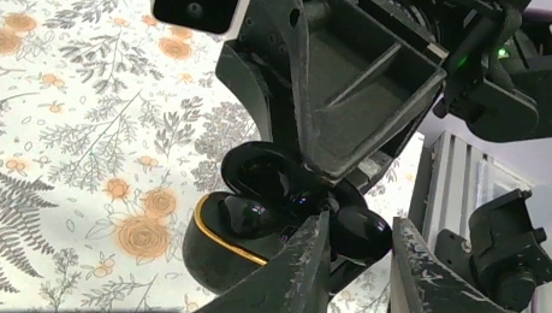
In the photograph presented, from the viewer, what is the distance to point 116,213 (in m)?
0.479

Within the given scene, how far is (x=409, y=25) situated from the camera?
0.224 meters

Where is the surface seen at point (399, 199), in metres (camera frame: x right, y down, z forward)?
(0.155, 0.053, 0.626)

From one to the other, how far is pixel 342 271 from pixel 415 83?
9.7 centimetres

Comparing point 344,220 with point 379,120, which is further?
point 379,120

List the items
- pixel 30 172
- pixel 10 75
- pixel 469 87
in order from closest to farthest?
pixel 469 87 → pixel 30 172 → pixel 10 75

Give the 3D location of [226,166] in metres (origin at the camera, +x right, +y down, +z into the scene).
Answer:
(-0.015, 0.003, 0.175)

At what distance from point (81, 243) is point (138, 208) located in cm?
5.9

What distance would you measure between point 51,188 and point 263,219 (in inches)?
14.21

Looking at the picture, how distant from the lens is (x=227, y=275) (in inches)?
6.53

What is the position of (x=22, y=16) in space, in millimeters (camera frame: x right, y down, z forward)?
(-267, -150, 609)

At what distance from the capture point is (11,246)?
429 millimetres

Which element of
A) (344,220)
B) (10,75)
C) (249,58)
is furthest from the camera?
(10,75)

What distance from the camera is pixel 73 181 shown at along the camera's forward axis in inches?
19.19

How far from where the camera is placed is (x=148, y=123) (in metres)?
0.567

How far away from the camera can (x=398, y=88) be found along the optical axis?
211 millimetres

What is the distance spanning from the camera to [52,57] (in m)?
0.582

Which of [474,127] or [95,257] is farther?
[95,257]

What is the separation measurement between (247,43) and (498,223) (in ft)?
0.998

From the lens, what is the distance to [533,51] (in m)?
0.305

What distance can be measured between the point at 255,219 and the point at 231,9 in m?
0.158

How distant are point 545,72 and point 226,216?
0.229 metres
